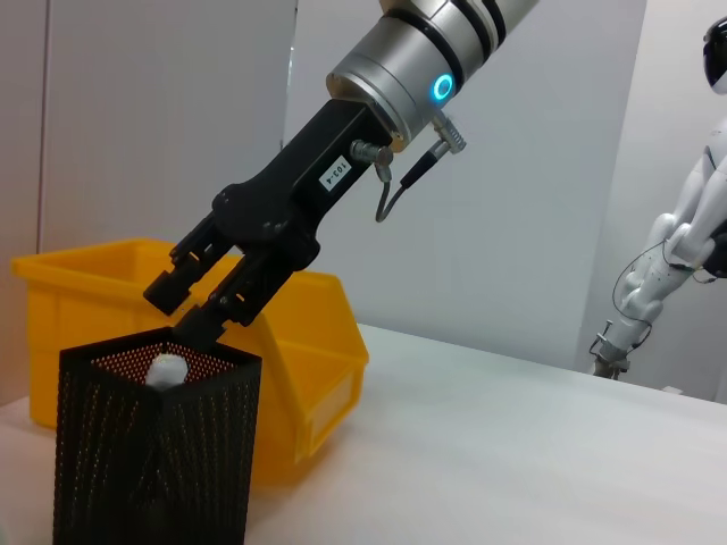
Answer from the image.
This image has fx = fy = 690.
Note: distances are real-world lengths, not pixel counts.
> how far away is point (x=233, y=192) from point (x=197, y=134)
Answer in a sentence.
In the real scene, point (x=197, y=134) and point (x=233, y=192) are separated by 36.1 cm, point to point.
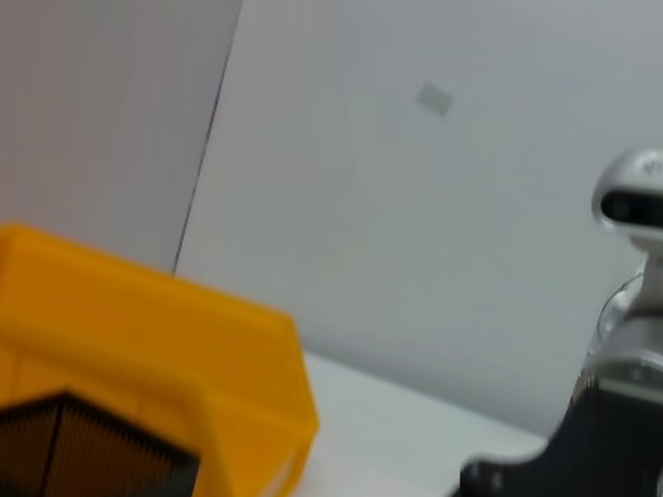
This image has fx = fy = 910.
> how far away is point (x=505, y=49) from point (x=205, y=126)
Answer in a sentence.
In the real scene, point (x=205, y=126) and point (x=505, y=49) are separated by 28.0 cm, point to point.
